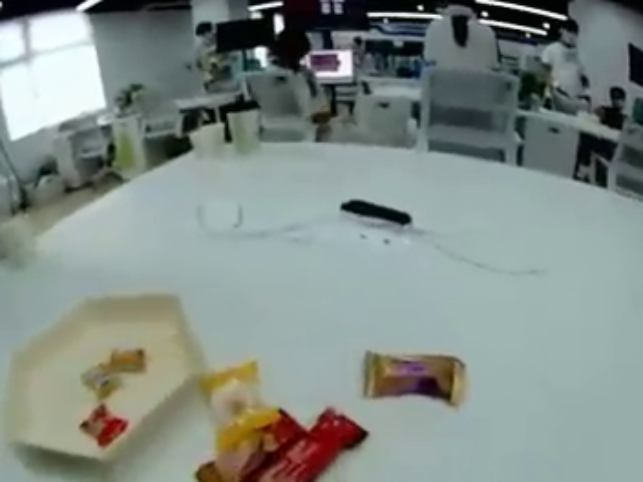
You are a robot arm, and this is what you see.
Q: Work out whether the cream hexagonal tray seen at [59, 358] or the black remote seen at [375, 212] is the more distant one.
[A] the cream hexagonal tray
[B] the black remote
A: [B] the black remote
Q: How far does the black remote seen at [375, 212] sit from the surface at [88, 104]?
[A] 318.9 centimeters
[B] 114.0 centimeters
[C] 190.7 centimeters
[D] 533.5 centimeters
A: [D] 533.5 centimeters
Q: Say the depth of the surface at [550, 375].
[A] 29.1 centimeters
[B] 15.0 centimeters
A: [A] 29.1 centimeters
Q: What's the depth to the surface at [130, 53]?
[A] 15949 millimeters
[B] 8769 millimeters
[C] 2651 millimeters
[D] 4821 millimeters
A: [D] 4821 millimeters
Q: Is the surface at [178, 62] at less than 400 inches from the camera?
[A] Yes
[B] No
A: [A] Yes
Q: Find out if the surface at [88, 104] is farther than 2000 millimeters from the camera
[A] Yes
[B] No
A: [A] Yes
